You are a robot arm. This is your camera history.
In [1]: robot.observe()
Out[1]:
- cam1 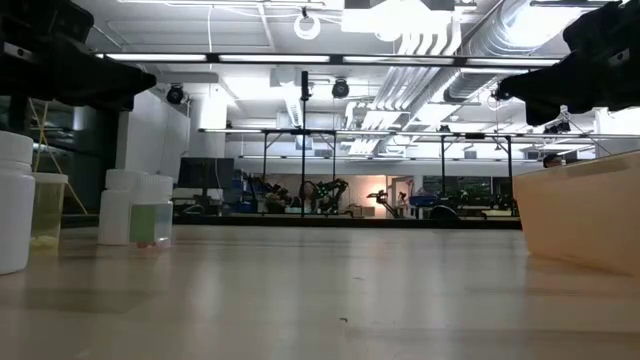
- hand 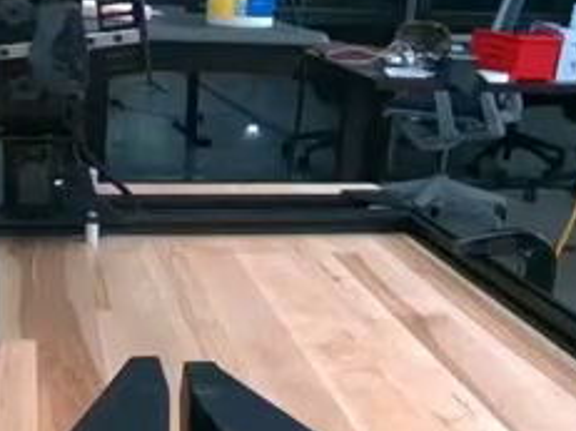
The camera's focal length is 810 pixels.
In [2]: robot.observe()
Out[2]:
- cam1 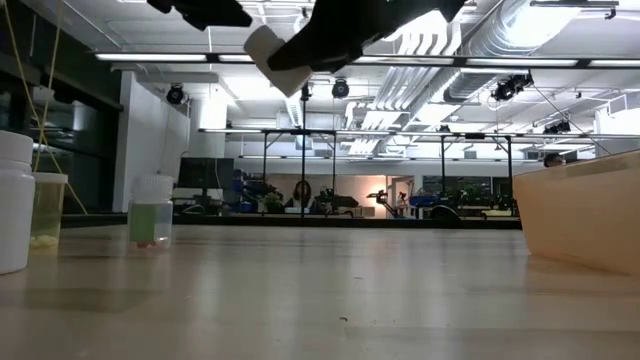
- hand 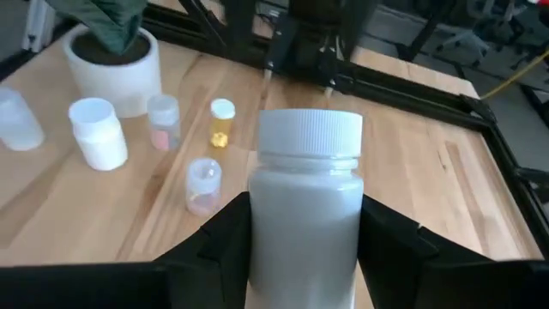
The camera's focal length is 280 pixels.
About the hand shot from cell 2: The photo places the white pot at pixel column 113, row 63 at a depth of 0.300 metres.
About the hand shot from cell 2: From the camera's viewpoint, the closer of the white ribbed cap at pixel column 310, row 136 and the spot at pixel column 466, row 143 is the white ribbed cap at pixel column 310, row 136.
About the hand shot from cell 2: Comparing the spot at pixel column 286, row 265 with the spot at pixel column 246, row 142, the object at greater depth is the spot at pixel column 246, row 142.
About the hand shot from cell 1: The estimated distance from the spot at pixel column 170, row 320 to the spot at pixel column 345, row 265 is 0.202 metres.
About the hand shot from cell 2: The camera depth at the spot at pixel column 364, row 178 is 0.376 metres.
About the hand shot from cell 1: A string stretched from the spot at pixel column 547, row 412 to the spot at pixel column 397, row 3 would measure 3.395 metres.
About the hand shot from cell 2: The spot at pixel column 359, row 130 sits 0.092 metres from the camera.
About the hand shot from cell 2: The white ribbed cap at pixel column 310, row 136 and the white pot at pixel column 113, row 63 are 0.303 metres apart.
